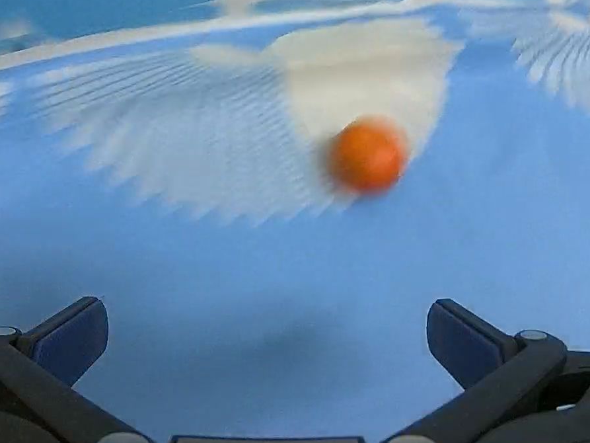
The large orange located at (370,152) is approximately 4.1cm in width.
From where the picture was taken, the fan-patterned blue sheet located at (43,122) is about 26.7cm away.
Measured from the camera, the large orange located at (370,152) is 24.5cm away.
